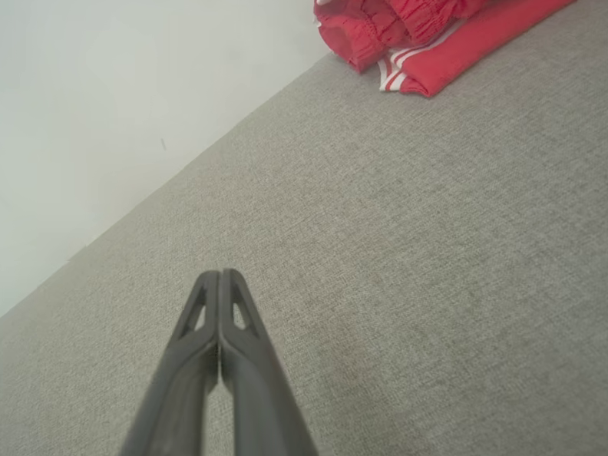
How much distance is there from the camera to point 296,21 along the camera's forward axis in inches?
22.62

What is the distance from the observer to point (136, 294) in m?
0.275

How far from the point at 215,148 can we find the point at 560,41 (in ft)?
0.985

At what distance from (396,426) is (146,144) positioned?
1.903 ft

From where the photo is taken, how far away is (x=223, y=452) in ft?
0.530

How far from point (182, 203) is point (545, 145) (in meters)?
0.274

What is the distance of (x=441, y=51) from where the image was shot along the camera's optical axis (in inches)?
10.40

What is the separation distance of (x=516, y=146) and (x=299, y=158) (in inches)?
5.34

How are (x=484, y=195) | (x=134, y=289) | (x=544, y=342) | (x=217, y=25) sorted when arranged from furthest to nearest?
1. (x=217, y=25)
2. (x=134, y=289)
3. (x=484, y=195)
4. (x=544, y=342)

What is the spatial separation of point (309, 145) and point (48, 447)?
280 mm

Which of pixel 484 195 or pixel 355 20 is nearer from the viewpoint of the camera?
pixel 484 195

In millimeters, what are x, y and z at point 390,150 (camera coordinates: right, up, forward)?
(50, 46, 243)

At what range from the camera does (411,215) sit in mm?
202

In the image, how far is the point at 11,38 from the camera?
0.478 meters

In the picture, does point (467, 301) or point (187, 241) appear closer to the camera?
point (467, 301)

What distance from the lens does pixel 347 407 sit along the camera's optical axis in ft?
0.498

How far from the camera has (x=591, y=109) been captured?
0.196 m

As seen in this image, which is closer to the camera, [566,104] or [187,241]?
[566,104]

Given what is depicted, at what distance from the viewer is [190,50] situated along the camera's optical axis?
55.4 cm

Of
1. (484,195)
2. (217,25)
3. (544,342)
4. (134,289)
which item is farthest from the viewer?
(217,25)

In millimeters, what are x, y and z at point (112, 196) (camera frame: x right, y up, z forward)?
(-331, 57, 619)

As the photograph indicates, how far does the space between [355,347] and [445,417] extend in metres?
0.044

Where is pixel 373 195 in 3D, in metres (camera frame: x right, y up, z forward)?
(0.037, 0.018, 0.224)
